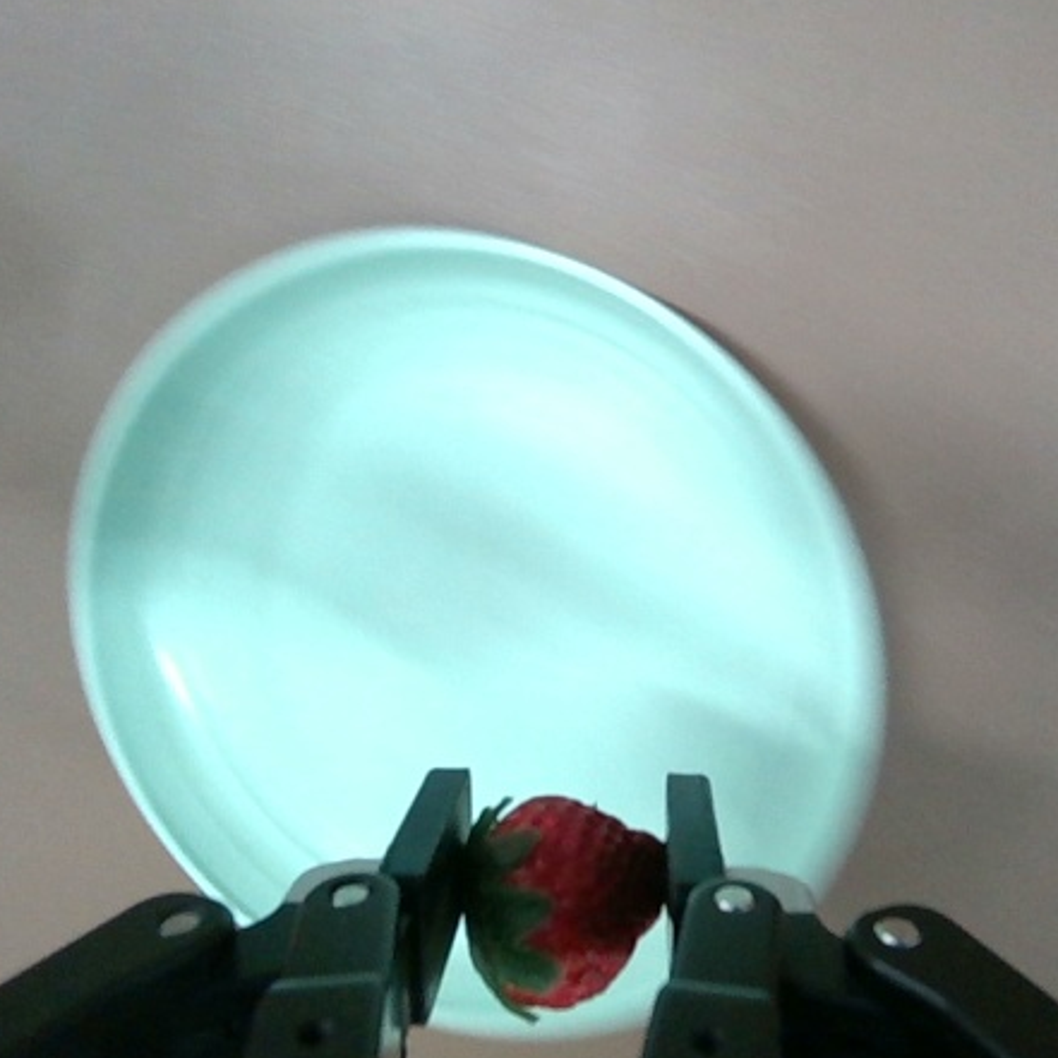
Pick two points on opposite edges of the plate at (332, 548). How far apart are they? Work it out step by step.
Real size ≈ 20.0 cm
Edge pixels: (67, 586), (861, 550)
Apparent size = √((861 - 67)² + (586 - 550)²) = 795 px
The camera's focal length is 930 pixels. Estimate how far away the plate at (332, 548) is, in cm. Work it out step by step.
Distance = focal length × real size / apparent size = 930 × 20.0 / 795 = 23.4 cm
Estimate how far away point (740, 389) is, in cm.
19.2
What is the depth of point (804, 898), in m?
0.13
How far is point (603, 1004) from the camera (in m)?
0.23
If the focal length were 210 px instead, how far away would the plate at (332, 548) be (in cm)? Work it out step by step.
Distance = focal length × real size / apparent size = 210 × 20.0 / 795 = 5.3 cm
